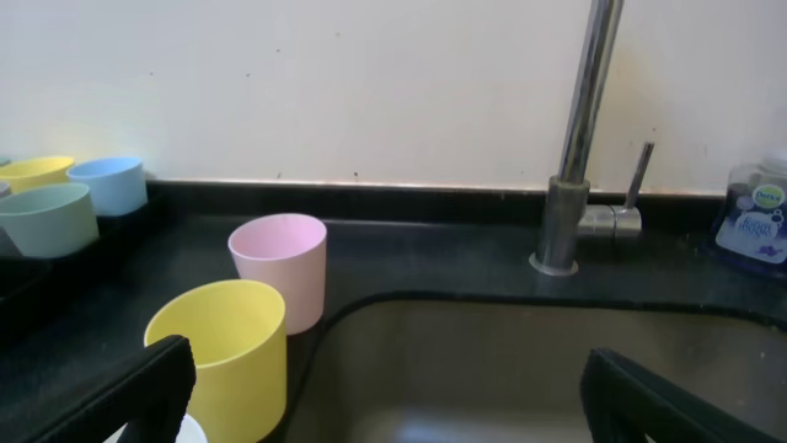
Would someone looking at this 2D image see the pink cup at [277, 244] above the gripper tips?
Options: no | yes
yes
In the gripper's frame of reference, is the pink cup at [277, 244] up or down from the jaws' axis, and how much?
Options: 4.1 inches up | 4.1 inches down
4.1 inches down
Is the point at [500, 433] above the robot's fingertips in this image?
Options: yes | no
no
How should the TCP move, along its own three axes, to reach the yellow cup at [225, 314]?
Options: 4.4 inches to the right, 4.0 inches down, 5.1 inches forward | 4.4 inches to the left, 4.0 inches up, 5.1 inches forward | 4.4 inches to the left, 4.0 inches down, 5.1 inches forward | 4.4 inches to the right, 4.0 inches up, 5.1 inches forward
4.4 inches to the left, 4.0 inches down, 5.1 inches forward
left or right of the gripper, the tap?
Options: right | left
right
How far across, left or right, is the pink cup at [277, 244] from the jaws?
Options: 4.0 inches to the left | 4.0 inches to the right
4.0 inches to the left
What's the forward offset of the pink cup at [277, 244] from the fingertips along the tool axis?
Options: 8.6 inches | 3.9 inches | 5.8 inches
8.6 inches
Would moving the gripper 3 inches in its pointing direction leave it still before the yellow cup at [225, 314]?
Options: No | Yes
Yes
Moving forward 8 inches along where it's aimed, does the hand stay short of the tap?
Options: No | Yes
Yes
